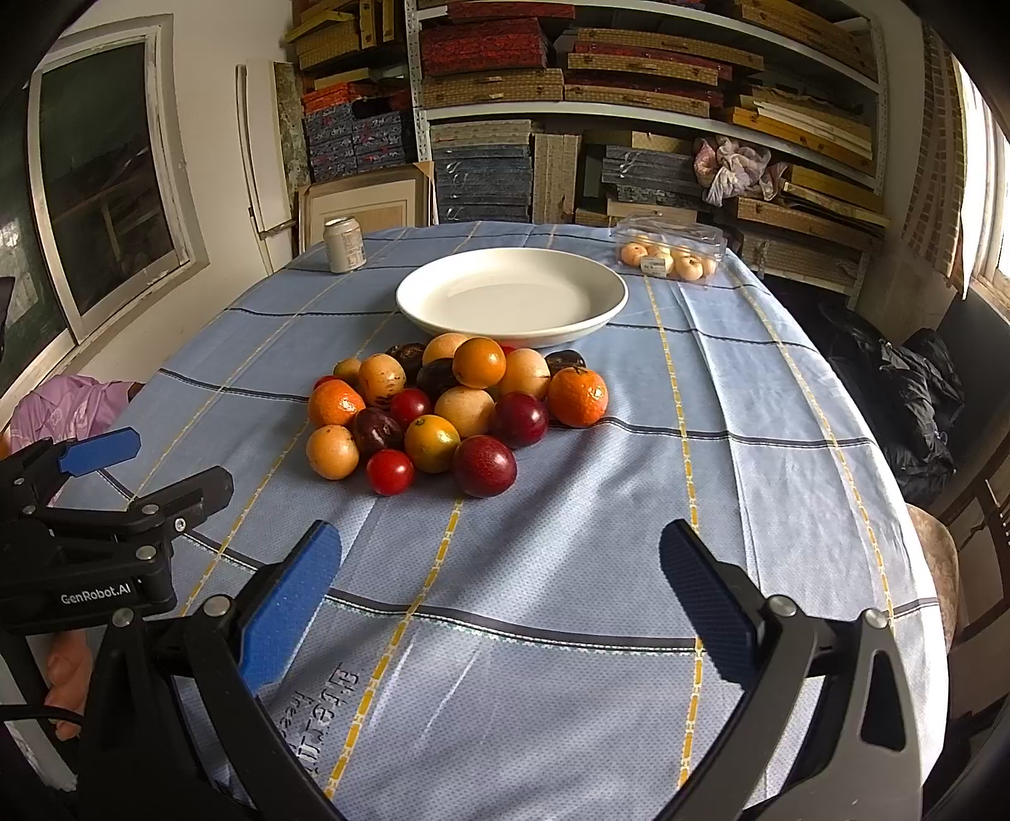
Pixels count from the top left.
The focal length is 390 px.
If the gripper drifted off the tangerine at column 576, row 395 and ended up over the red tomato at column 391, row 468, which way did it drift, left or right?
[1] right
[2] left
2

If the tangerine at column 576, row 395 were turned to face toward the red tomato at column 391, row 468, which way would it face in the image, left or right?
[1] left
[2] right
1

